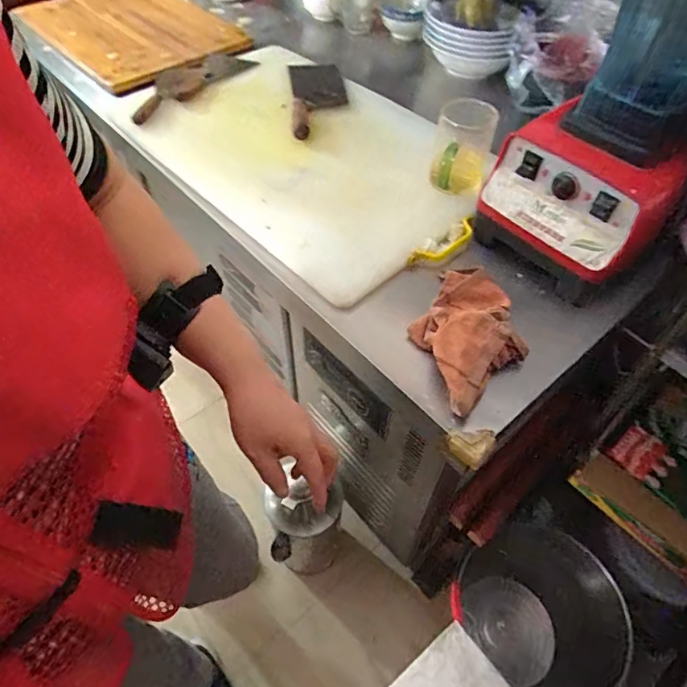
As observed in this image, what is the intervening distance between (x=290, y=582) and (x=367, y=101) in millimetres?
1014

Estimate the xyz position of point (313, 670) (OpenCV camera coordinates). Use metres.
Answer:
(-0.063, 0.682, 1.051)

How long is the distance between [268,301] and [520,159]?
16.11 inches

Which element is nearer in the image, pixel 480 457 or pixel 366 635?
pixel 480 457

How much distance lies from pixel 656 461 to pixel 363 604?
679 millimetres

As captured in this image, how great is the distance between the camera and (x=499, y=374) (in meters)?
0.591

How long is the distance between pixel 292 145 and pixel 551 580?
0.953 meters

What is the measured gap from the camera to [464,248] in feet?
2.294

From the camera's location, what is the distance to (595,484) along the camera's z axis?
0.871 m

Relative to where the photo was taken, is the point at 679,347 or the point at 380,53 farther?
the point at 380,53

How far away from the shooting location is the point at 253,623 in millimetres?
1093

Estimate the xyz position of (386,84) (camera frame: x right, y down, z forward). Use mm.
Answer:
(95, -575, 1117)

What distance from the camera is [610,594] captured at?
931 mm

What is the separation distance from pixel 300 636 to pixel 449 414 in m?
0.794

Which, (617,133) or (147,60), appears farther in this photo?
(147,60)

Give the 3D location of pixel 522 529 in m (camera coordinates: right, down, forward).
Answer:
(0.358, 0.373, 1.009)

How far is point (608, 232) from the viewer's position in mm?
578

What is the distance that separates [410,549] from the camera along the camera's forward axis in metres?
1.120

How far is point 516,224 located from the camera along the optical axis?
2.136 feet

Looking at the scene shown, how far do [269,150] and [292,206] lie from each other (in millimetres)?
119

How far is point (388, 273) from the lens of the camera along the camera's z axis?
695 millimetres

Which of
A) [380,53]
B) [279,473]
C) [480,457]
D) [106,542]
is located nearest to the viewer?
[106,542]

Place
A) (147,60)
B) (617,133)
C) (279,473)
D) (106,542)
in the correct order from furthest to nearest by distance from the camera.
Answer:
(147,60), (617,133), (279,473), (106,542)
